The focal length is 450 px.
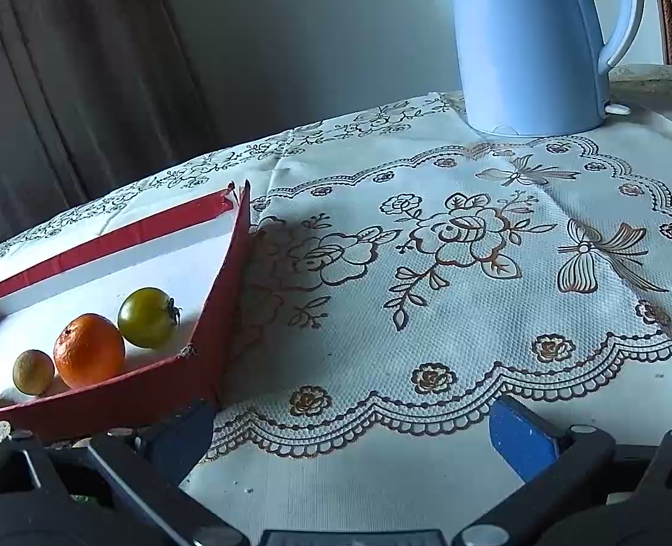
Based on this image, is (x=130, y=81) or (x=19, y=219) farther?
(x=130, y=81)

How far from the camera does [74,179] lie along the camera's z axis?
2.991 ft

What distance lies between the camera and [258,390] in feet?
0.65

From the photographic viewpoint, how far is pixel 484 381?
0.17 meters

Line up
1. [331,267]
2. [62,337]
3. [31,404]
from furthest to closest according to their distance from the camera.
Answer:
[331,267] > [62,337] > [31,404]

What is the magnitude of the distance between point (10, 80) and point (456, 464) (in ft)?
3.53

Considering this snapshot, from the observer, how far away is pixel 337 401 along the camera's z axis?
183mm

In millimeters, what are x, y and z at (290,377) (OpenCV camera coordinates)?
(-20, 47, 201)

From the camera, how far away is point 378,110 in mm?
574

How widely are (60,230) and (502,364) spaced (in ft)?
1.97

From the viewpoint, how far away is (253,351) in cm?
22.3

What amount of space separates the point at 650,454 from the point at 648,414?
0.238 feet

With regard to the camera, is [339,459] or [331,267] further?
[331,267]

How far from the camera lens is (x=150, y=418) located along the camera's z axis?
0.623 ft

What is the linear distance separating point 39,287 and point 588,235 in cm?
43.2

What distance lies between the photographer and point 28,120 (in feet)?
2.61

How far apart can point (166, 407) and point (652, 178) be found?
13.08 inches

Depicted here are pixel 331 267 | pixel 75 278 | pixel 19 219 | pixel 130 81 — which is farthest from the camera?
pixel 130 81

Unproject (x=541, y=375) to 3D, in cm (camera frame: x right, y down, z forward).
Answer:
(8.0, 3.9, 16.2)

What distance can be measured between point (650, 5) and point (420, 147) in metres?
0.67

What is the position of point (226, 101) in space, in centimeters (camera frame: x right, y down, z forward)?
(-32.0, -50.0, 123.8)

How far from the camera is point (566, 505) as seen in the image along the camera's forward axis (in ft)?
0.20

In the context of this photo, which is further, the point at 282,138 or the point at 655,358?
the point at 282,138
